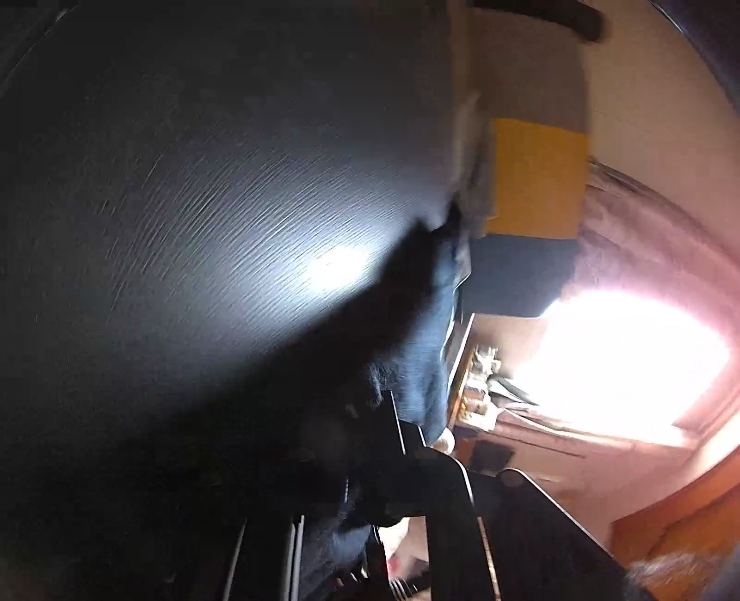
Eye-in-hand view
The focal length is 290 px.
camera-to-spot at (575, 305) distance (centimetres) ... 89.5
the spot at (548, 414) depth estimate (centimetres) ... 145.8
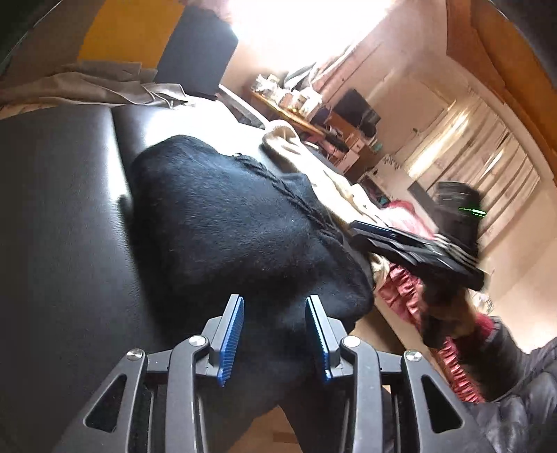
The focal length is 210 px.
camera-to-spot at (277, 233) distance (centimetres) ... 18.4
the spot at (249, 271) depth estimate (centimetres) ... 15.5
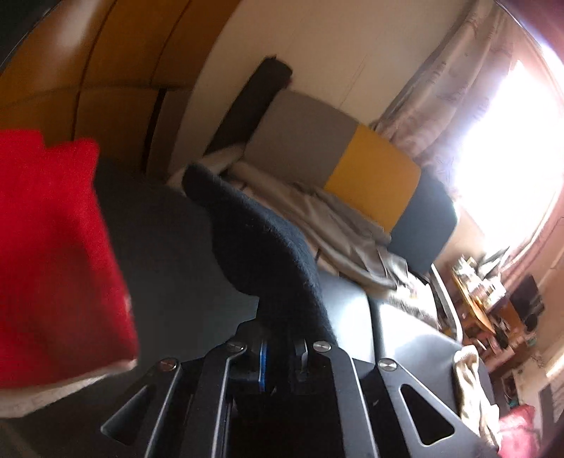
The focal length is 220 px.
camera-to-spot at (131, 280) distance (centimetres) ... 25.0
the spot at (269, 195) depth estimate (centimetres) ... 76.2
